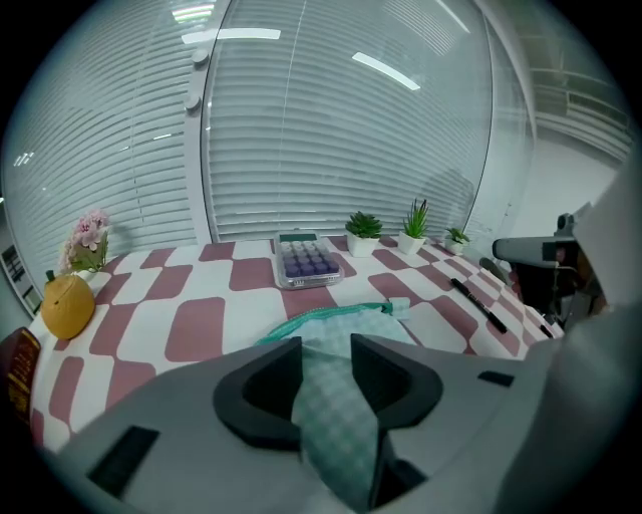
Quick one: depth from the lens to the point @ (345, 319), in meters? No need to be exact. 0.13
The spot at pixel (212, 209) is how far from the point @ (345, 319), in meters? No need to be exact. 0.32
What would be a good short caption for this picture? Gripper holding checkered fabric over a table
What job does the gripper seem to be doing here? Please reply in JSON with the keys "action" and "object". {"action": "holding or moving", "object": "green and white checkered fabric"}
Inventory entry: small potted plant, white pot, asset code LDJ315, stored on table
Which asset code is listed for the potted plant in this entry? The asset code listed is LDJ315.
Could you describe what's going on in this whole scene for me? A gripper with black fingers is holding a green and white checkered piece of fabric over a table covered with a red and white checkered cloth. On the table are small potted plants, a clear plastic container with purple and pale items in it, pink flowers, a round yellow object and some dark pen-like items. Behind the table are large glass panels with closed white blinds.
